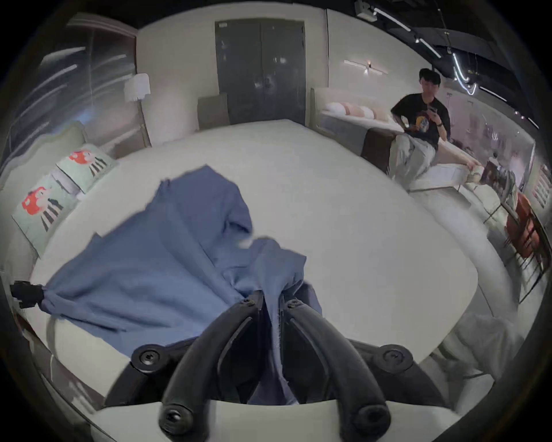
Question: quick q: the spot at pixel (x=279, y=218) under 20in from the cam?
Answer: yes

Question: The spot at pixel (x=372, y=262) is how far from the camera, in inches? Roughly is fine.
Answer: About 8in.

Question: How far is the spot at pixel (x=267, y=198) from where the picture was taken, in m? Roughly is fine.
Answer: 0.34m or so.

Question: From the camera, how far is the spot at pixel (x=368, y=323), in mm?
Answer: Roughly 152mm.

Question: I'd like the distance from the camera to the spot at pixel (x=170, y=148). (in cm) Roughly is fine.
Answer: Approximately 79cm.

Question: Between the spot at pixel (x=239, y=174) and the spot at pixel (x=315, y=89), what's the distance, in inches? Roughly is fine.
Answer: I'd say 108in.

